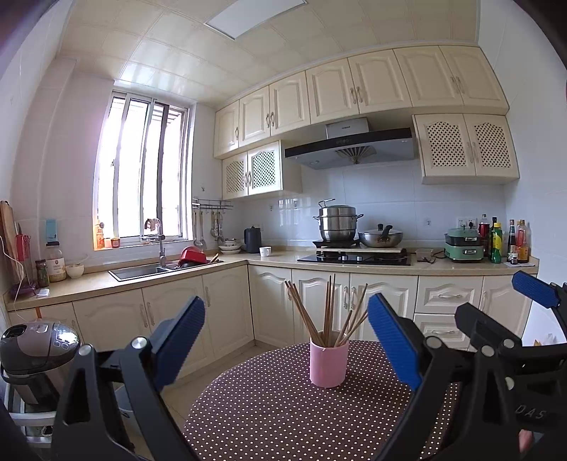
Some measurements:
Estimate depth: the spot at [397, 158]. (in m) Reply in plain English.
In camera coordinates, the spot at [397, 158] has a depth of 1.59 meters.
distance from camera to the spot at [341, 175] (m)? Reply in plain English.
From the lens, the spot at [341, 175] is about 1.92 meters away.
Order the spot at [316, 277] and the spot at [219, 159] by distance to the camera: which is closest? Reply in plain English.
Checking the spot at [316, 277] against the spot at [219, 159], the one with less depth is the spot at [316, 277].
How far is the spot at [116, 344] from where the picture was taken (m)? Reply in plain English.
The estimated depth of the spot at [116, 344] from the camera is 0.86 meters.
What's the camera depth reading for the spot at [291, 243] (m)? Reply in plain English.
From where the picture was taken, the spot at [291, 243] is about 2.23 meters away.
Distance, the spot at [341, 175] to the spot at [116, 344] (m)? Reply in plain English.
Taking depth into account, the spot at [341, 175] and the spot at [116, 344] are 2.18 meters apart.
